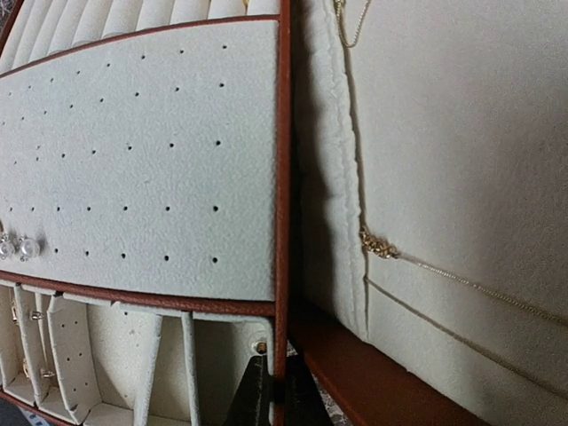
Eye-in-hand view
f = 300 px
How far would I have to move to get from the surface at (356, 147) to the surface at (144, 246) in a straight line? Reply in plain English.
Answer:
From the surface at (356, 147) to the surface at (144, 246) it is 6.9 cm.
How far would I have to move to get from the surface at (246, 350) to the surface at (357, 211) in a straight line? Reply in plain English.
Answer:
From the surface at (246, 350) to the surface at (357, 211) it is 6.2 cm.
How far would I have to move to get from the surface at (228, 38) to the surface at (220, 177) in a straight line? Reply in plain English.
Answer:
From the surface at (228, 38) to the surface at (220, 177) it is 4.5 cm.
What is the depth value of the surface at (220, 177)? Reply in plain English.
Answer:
The surface at (220, 177) sits 8.1 cm from the camera.
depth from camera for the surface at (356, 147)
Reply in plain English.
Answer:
The depth of the surface at (356, 147) is 8.9 cm.
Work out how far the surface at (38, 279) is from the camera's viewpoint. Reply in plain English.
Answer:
As far as I can tell, the surface at (38, 279) is 8.3 cm from the camera.
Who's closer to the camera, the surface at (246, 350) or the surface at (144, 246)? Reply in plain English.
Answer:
Comparing how far the surface at (246, 350) and the surface at (144, 246) are from the camera, the nearer is the surface at (144, 246).
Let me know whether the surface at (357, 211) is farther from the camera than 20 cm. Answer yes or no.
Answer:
no
